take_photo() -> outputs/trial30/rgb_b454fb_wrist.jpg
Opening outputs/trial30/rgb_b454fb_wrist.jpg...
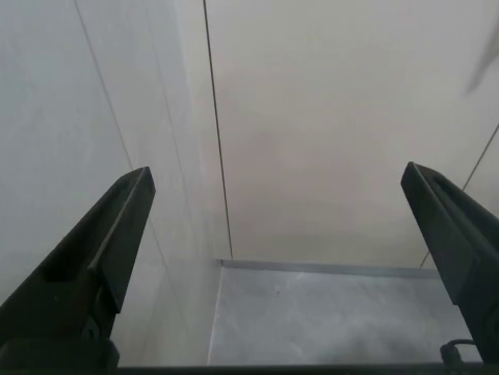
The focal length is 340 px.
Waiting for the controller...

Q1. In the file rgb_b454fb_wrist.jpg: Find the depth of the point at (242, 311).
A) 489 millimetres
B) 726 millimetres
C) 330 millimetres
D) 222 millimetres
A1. B)

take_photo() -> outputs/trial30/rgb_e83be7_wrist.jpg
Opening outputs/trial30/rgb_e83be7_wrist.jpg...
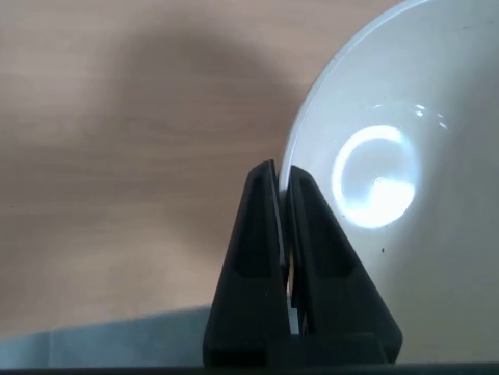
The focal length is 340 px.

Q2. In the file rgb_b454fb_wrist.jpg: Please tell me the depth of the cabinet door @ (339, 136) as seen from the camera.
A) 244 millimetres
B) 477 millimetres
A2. B)

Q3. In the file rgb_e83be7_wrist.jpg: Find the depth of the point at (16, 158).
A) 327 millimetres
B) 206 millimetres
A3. B)

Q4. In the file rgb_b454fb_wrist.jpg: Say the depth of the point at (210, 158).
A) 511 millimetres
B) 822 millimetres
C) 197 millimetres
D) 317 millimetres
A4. A)

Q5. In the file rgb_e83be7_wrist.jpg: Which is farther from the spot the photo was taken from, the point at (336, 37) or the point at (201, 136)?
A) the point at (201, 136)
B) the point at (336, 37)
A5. B)

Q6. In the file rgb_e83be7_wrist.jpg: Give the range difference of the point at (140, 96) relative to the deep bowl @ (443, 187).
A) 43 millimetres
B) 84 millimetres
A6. A)

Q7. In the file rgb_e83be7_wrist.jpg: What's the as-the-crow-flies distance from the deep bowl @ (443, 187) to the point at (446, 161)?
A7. 16 millimetres

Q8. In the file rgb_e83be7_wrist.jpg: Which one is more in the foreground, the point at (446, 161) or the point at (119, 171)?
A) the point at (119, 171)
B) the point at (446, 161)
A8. B)

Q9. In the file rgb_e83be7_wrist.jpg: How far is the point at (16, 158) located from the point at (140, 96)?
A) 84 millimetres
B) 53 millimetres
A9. A)

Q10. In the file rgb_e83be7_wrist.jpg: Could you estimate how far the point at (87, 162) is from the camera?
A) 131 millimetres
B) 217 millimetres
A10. B)

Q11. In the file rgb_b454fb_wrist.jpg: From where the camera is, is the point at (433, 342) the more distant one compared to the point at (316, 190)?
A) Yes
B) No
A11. A)

